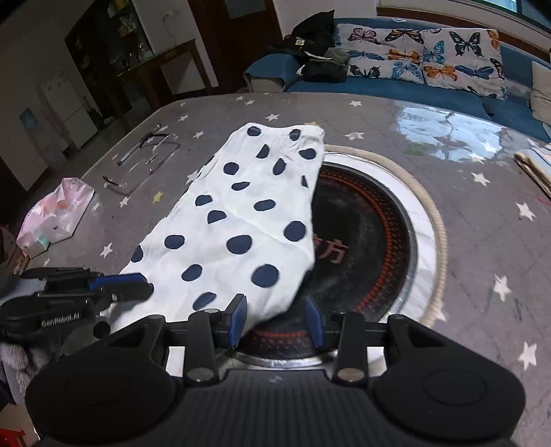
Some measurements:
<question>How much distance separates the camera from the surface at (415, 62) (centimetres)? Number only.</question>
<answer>110.5</answer>
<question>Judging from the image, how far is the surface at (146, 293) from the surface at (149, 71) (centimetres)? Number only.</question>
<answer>233.0</answer>
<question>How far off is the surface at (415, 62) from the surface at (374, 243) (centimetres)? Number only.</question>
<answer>159.2</answer>
